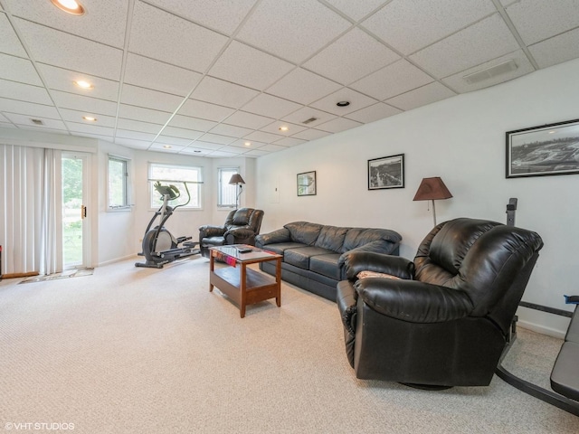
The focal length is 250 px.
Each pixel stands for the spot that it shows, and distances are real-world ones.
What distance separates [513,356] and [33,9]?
13.4 feet

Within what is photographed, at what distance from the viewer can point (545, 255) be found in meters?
2.26

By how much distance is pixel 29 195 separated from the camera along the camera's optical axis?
403 centimetres

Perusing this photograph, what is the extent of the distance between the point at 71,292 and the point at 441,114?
5.10 meters

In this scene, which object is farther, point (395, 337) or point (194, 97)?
point (194, 97)

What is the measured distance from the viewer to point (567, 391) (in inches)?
35.1

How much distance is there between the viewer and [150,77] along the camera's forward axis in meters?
2.34

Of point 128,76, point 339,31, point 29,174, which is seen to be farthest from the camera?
point 29,174

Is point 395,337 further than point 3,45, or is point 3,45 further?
point 3,45

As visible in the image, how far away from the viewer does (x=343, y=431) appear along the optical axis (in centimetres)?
128

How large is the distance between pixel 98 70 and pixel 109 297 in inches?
98.8

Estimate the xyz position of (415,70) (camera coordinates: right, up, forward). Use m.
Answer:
(1.14, 1.32, 2.27)

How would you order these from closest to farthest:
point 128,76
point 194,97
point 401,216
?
point 128,76, point 194,97, point 401,216

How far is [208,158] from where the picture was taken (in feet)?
21.1

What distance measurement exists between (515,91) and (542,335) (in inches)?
89.5

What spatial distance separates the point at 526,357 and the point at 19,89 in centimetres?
526

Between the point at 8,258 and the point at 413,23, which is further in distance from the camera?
the point at 8,258

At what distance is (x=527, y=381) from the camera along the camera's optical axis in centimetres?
166

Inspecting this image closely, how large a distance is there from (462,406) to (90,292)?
4041 mm

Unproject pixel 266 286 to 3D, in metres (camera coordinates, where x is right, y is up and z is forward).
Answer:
(-0.25, -0.76, 2.73)

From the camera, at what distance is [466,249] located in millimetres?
1702

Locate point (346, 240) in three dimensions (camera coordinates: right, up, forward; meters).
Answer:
(0.83, -0.34, 3.66)

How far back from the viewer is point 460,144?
2.78 m
